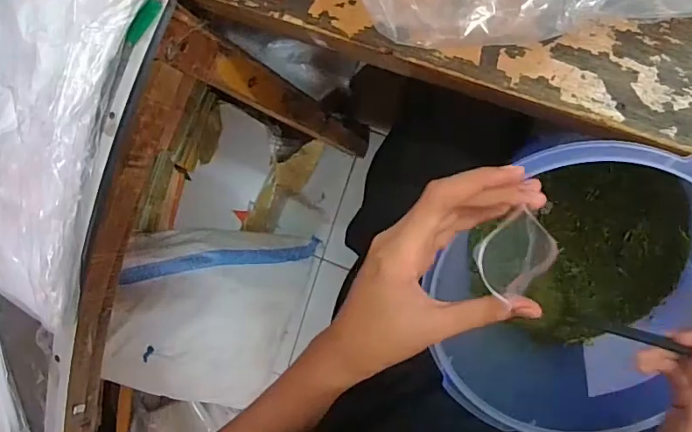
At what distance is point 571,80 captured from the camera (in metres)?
0.316

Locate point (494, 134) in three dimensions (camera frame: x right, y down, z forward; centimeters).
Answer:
(15.5, -8.4, 54.2)

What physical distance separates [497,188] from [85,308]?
356 millimetres

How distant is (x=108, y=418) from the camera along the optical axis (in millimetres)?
1177

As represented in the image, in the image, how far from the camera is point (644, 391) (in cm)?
42.1

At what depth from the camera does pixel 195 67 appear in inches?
17.55

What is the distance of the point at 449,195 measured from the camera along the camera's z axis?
0.257 meters

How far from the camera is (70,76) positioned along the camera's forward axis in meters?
0.352

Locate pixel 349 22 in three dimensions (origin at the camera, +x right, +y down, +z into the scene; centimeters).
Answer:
(0.0, -13.1, 35.2)

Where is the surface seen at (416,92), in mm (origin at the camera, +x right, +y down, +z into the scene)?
(70, -124, 527)

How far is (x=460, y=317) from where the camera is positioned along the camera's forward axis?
0.274 meters

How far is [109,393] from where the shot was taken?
3.829 feet

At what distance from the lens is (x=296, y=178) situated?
3.721 feet
